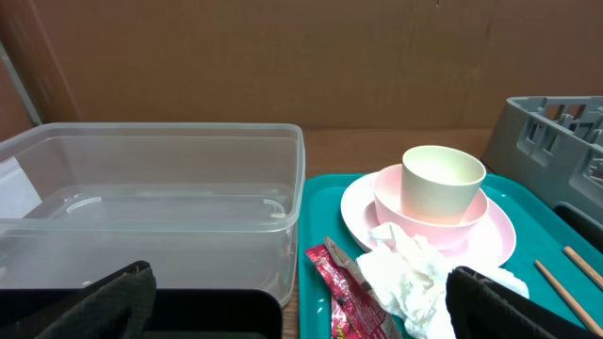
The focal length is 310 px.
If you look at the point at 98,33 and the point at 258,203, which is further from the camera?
the point at 98,33

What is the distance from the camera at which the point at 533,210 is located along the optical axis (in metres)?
0.379

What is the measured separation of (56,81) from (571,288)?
2.695 feet

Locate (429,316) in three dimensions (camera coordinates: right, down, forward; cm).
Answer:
(9.3, 10.8, 22.4)

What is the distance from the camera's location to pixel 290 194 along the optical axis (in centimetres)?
40.1

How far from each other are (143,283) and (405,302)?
21.5cm

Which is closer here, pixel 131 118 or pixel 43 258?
pixel 43 258

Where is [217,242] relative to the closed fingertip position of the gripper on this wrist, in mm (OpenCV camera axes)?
(-60, 17, 122)

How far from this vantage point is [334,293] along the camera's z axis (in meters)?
0.264

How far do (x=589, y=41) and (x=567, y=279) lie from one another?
1.568 ft

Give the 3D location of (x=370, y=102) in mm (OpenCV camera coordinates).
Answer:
(131, -132, 588)

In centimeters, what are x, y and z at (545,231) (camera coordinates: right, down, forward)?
(28.1, 7.0, 35.1)

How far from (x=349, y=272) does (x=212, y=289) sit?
11.2cm

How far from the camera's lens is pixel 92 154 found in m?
0.366

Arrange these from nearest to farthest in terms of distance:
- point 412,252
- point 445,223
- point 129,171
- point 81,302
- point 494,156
point 81,302, point 412,252, point 445,223, point 129,171, point 494,156

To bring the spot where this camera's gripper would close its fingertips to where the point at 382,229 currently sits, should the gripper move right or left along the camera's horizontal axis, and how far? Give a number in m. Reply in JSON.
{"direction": "right", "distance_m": 0.078}

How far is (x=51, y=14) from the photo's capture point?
0.511 metres

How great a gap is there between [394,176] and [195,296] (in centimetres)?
24.2

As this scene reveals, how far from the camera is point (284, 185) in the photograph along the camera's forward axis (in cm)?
41.3

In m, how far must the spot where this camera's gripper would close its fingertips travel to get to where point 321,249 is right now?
0.202

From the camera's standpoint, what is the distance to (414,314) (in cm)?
23.5

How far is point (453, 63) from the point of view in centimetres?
55.0

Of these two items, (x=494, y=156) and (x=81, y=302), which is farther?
(x=494, y=156)

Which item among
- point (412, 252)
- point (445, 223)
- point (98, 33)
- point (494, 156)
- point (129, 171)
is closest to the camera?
point (412, 252)

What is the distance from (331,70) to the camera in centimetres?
55.6

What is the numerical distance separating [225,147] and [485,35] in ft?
1.590

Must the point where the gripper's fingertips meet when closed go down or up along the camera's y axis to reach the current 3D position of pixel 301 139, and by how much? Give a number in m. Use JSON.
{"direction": "up", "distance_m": 0.067}
